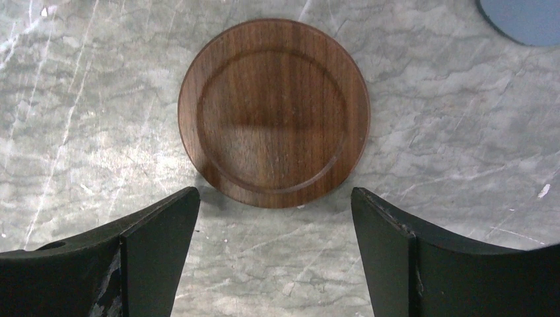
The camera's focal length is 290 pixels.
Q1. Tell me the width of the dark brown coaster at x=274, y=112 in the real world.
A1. 89 mm

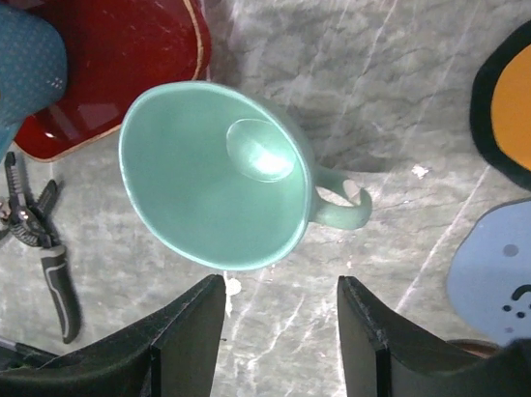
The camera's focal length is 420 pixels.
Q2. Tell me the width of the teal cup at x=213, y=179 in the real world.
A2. 90 mm

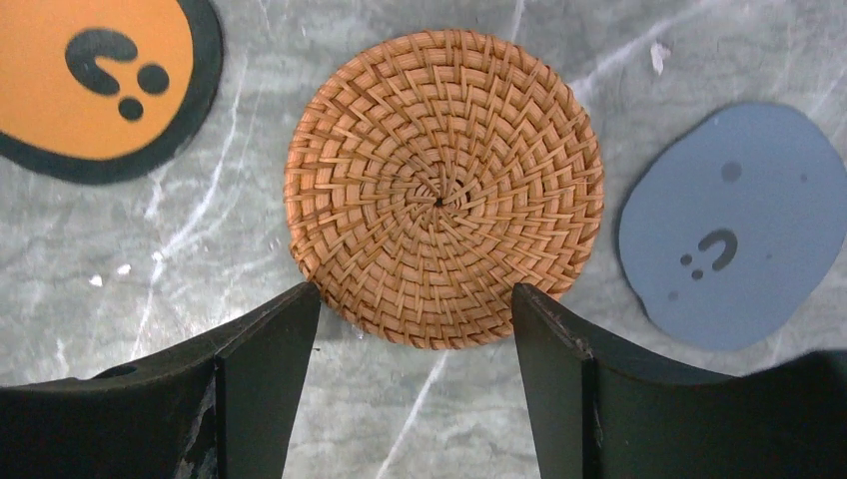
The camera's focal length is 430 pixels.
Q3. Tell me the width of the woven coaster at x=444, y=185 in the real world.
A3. 104 mm

